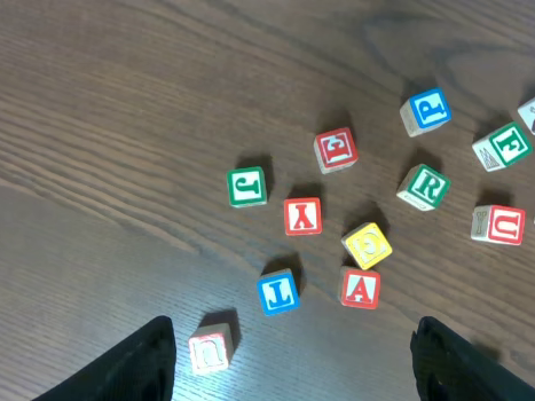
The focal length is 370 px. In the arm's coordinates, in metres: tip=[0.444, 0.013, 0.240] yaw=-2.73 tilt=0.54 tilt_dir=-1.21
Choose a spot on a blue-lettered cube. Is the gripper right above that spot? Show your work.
Blue-lettered cube: at (277, 285)
Going straight down, the gripper lands at: (281, 264)
Gap right in the picture ~ -0.003 m
Gap up in the picture ~ -0.015 m
Picture right, in the arm's axes = (cos(yaw), sin(yaw)) = (cos(-2.73), sin(-2.73)) = (-0.916, -0.400)
Picture up, in the arm's axes = (-sin(yaw), cos(yaw)) = (0.400, -0.916)
Move = gap right * picture right + gap up * picture up = -0.003 * (-0.916, -0.400) + (-0.015) * (0.400, -0.916) = (-0.003, 0.015) m
Goal = tip + move = (0.444, 0.013) + (-0.003, 0.015) = (0.441, 0.028) m
Distance to move = sqrt((-0.003)**2 + 0.015**2) = 0.015 m
Lined up (within 0.02 m)? 0.015 < 0.02, so yes
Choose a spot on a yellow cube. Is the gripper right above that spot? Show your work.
Yellow cube: at (366, 244)
Going straight down, the gripper lands at: (281, 264)
Gap right in the picture ~ 0.070 m
Gap up in the picture ~ 0.020 m
Picture right, in the arm's axes = (cos(yaw), sin(yaw)) = (cos(-2.73), sin(-2.73)) = (-0.916, -0.400)
Picture up, in the arm's axes = (-sin(yaw), cos(yaw)) = (0.400, -0.916)
Move = gap right * picture right + gap up * picture up = 0.070 * (-0.916, -0.400) + 0.020 * (0.400, -0.916) = (-0.056, -0.046) m
Goal = tip + move = (0.444, 0.013) + (-0.056, -0.046) = (0.388, -0.033) m
Distance to move = sqrt((-0.056)**2 + (-0.046)**2) = 0.072 m
Lined up (within 0.02 m)? 0.072 >= 0.02, so no
